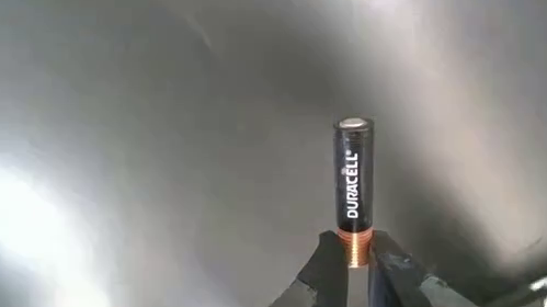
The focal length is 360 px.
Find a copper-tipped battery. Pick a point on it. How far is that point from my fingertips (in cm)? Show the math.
Where the fingertips would meet: pixel (344, 250), depth ≈ 10.9 cm
Copper-tipped battery: pixel (354, 132), depth ≈ 9.3 cm
Ahead = object depth - fingertip depth = 9.3 - 10.9 = -1.6 cm
Right of the fingertips ≈ 0.1 cm
Down from the fingertips ≈ -3.4 cm
Total distance = √(ahead² + right² + down²) = √((-1.6)² + 0.1² + (-3.4)²) = 3.8 cm
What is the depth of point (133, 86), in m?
0.18
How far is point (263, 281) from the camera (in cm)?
23.4
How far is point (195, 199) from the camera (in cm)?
20.7
